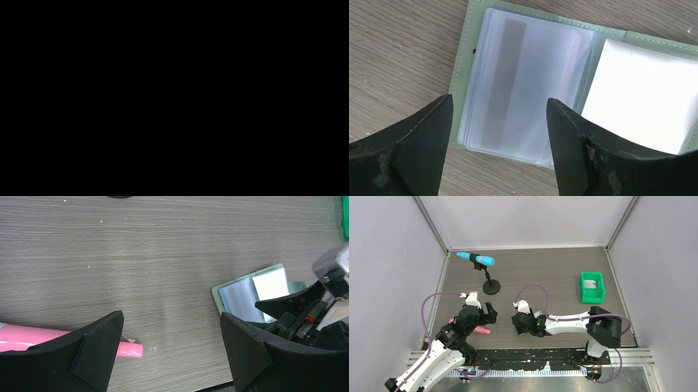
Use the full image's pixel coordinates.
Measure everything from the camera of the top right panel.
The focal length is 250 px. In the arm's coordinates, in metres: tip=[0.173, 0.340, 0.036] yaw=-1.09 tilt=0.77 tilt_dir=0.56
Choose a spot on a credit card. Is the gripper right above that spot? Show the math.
Credit card: pixel (507, 80)
Where the gripper would land: (499, 99)
Gap right in the picture ≈ 0.006 m
Gap up in the picture ≈ 0.013 m
Picture right, in the arm's axes = (cos(yaw), sin(yaw)) = (cos(-1.09), sin(-1.09)) = (0.462, -0.887)
Picture up, in the arm's axes = (-sin(yaw), cos(yaw)) = (0.887, 0.462)
Move = gap right * picture right + gap up * picture up = 0.006 * (0.462, -0.887) + 0.013 * (0.887, 0.462) = (0.014, 0.001) m
New position = tip + move = (0.173, 0.340) + (0.014, 0.001) = (0.187, 0.341) m
Distance to move = sqrt(0.014^2 + 0.001^2) = 0.014 m
Lined up (within 0.02 m)? 0.014 < 0.02, so yes
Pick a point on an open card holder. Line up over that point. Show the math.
Open card holder: pixel (521, 86)
Where the gripper would land: (499, 99)
Gap right in the picture ≈ 0.015 m
Gap up in the picture ≈ 0.009 m
Picture right, in the arm's axes = (cos(yaw), sin(yaw)) = (cos(-1.09), sin(-1.09)) = (0.462, -0.887)
Picture up, in the arm's axes = (-sin(yaw), cos(yaw)) = (0.887, 0.462)
Move = gap right * picture right + gap up * picture up = 0.015 * (0.462, -0.887) + 0.009 * (0.887, 0.462) = (0.015, -0.009) m
New position = tip + move = (0.173, 0.340) + (0.015, -0.009) = (0.188, 0.331) m
Distance to move = sqrt(0.015^2 + (-0.009)^2) = 0.017 m
Lined up already (within 0.02 m)? 0.017 < 0.02, so yes
